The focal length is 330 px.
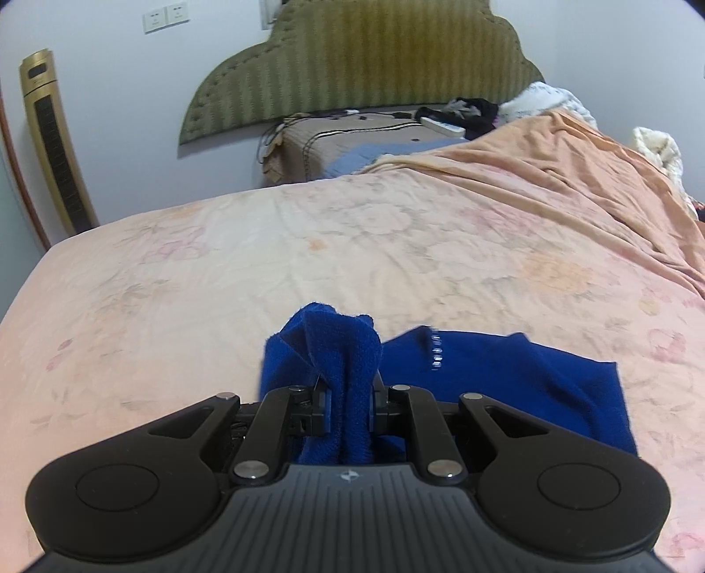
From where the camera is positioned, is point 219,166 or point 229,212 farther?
point 219,166

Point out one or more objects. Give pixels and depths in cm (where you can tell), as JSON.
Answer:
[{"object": "wall sockets", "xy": [165, 17]}, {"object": "small four-pointed star emblem", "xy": [347, 475], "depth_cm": 5.8}]

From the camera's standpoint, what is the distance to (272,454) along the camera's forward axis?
64 mm

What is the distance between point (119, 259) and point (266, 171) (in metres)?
0.833

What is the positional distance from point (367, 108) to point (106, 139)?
3.550ft

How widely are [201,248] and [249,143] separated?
94.4cm

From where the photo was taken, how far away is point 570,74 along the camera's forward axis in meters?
1.387

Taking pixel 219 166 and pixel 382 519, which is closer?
pixel 382 519

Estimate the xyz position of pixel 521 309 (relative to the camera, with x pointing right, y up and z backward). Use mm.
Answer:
(181, -18, -312)

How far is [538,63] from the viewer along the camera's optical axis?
4.558ft

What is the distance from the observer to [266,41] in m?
0.940

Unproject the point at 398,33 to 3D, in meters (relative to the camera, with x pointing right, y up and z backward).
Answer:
(0.210, 1.100, -1.062)

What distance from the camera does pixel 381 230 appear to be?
1.417 feet

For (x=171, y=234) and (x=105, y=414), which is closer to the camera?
(x=105, y=414)

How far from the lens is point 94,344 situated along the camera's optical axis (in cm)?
28.8

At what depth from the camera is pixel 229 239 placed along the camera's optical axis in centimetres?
43.1

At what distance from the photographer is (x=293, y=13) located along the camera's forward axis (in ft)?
2.899

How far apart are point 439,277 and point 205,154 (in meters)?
1.148
